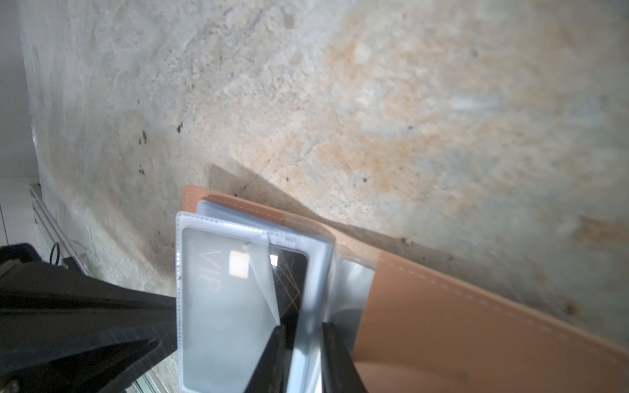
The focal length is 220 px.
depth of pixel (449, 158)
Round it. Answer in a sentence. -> That's 7 cm.
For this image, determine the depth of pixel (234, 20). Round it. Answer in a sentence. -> The camera is 10 cm from pixel (234, 20).
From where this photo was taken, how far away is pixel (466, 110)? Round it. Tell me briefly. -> Around 6 cm.
